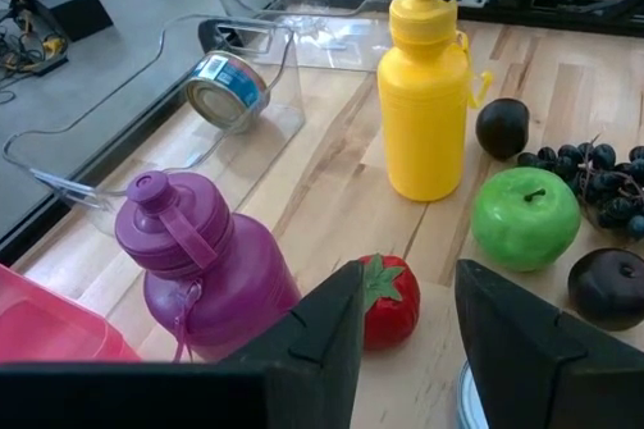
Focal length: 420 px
Is it false that the purple bottle seen at (x=205, y=256) sits right of the photo's centre? yes
In 'from the camera, the purple bottle seen at (x=205, y=256) is on the ___ of the tomato seen at (x=384, y=304)', which option is correct, right or left? left
